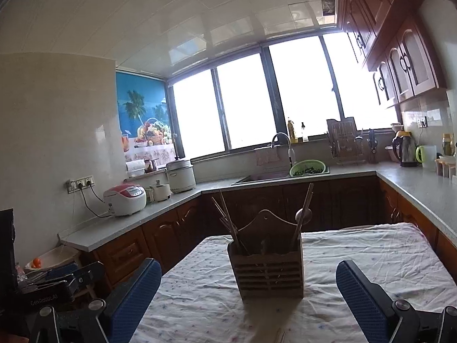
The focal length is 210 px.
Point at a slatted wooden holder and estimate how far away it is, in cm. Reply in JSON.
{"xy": [272, 272], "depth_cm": 41.1}
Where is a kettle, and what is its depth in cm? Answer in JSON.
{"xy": [403, 142], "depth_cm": 118.6}
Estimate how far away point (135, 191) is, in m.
1.360
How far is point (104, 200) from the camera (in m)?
1.338
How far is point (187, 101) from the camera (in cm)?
246.7
